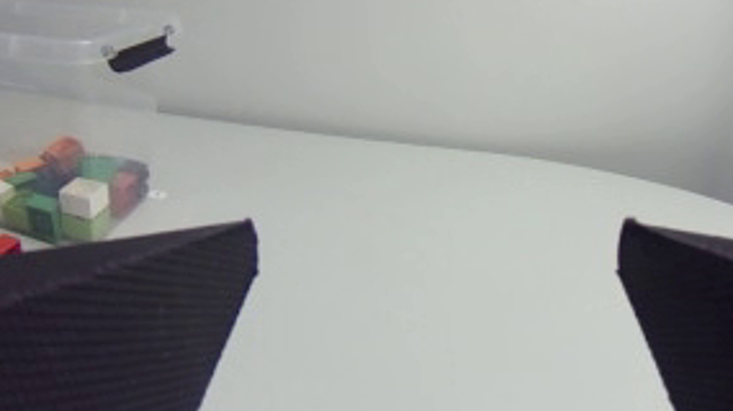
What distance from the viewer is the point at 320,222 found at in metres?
0.565

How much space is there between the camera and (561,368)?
1.247 ft

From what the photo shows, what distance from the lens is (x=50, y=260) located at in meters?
0.072

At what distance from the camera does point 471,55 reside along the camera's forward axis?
766mm

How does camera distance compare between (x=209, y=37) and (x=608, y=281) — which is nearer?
(x=608, y=281)

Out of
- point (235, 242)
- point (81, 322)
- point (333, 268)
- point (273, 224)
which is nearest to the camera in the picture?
point (81, 322)

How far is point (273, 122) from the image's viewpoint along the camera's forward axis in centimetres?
83.0

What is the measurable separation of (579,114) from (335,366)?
0.573m

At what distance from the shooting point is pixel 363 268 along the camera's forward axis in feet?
1.616

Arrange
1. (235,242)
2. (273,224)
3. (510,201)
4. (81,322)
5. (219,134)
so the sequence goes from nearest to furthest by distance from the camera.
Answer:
(81,322), (235,242), (273,224), (510,201), (219,134)

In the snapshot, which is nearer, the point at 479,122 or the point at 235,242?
the point at 235,242

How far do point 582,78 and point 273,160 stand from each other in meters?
0.436

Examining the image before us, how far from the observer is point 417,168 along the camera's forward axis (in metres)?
0.718

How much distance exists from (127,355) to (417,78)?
74.3cm

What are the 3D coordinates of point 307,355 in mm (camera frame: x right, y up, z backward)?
(-41, -101, -382)

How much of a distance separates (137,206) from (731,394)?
551mm

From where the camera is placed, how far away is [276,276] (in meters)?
0.469

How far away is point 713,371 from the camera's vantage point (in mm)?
76

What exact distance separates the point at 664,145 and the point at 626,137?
2.64 inches

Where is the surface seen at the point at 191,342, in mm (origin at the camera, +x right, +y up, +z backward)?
(-29, -24, -94)

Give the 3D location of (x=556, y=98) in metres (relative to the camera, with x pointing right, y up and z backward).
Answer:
(0.267, 0.146, -0.781)

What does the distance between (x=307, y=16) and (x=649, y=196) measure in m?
0.513

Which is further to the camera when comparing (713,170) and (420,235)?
(713,170)
